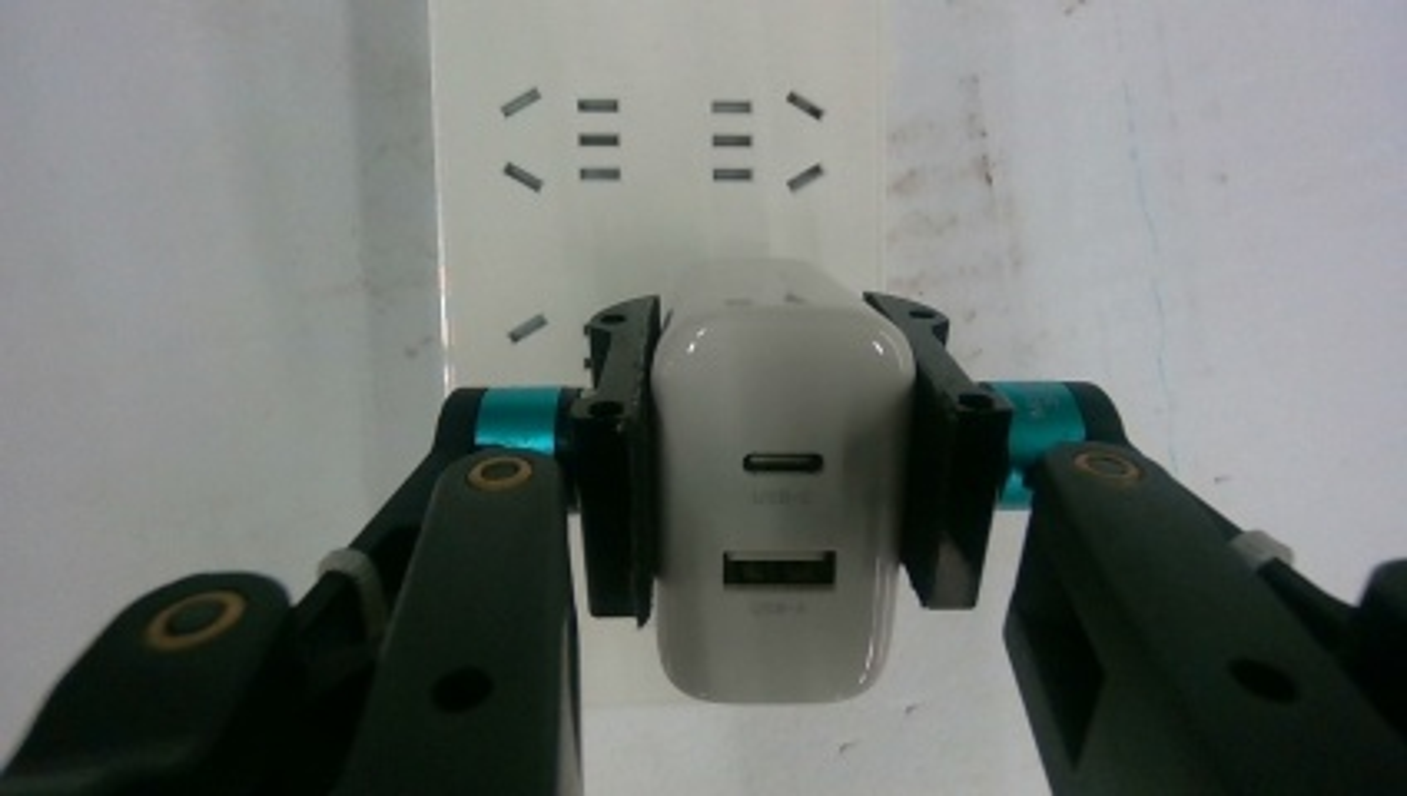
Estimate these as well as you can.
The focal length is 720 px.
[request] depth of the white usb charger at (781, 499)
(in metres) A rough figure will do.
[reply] Maybe 0.09 metres.
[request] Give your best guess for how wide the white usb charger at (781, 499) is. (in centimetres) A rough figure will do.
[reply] About 3 centimetres.
